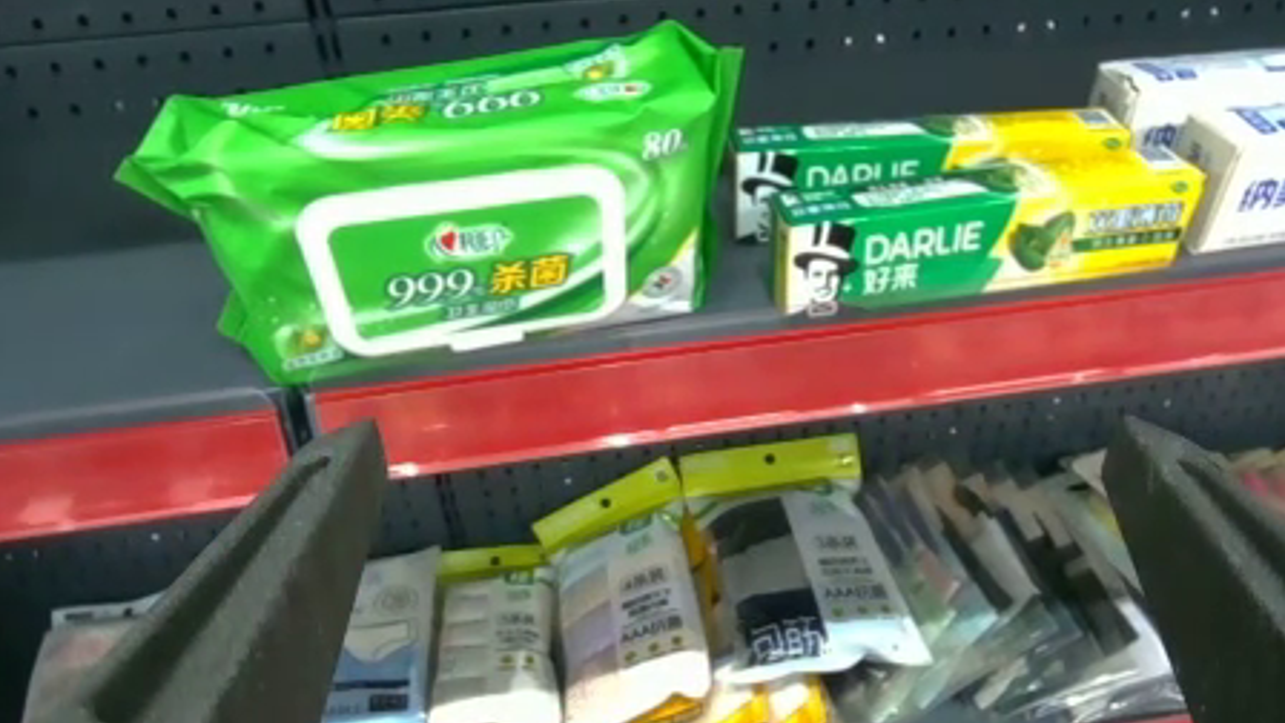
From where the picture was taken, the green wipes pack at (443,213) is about 34.5 centimetres away.
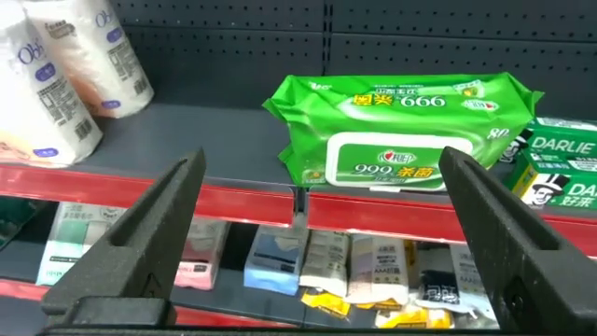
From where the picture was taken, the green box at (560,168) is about 27.2 centimetres away.
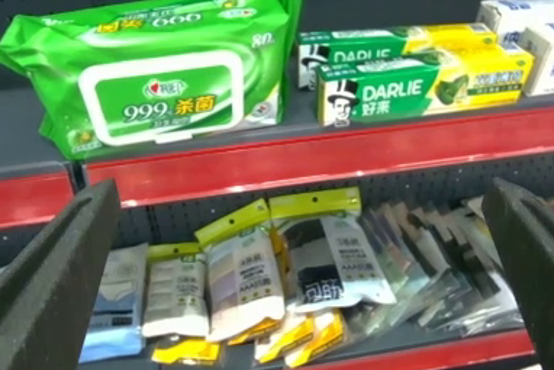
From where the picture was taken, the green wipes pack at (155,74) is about 34.9 centimetres away.
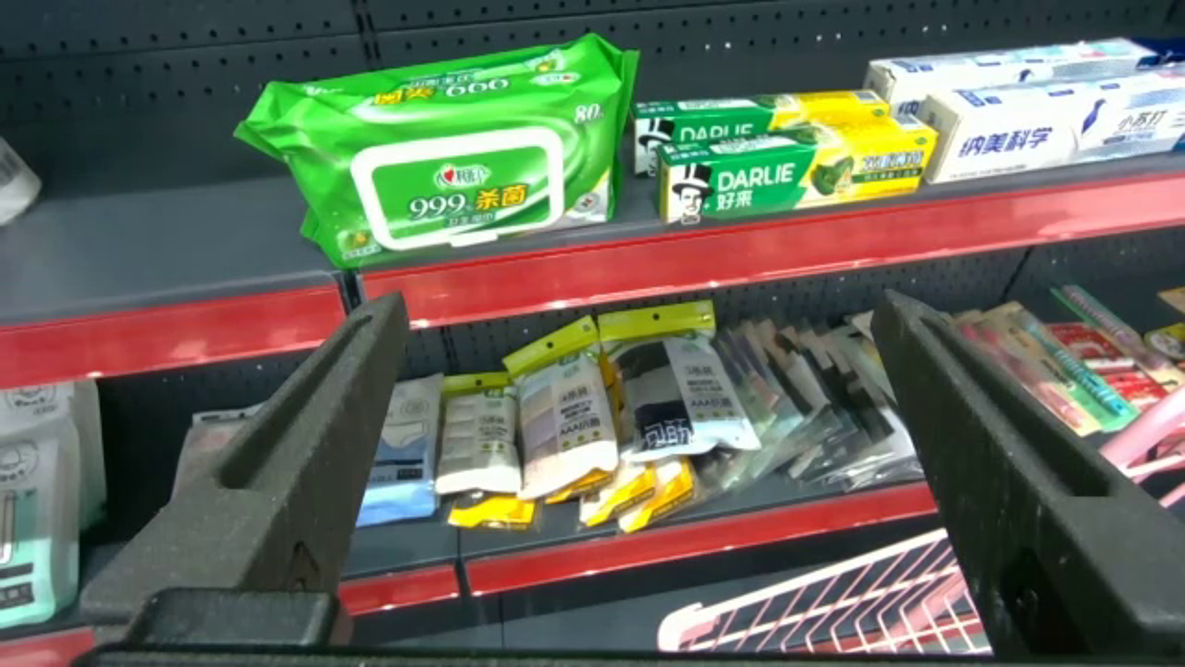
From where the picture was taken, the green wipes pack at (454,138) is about 33.9 centimetres away.
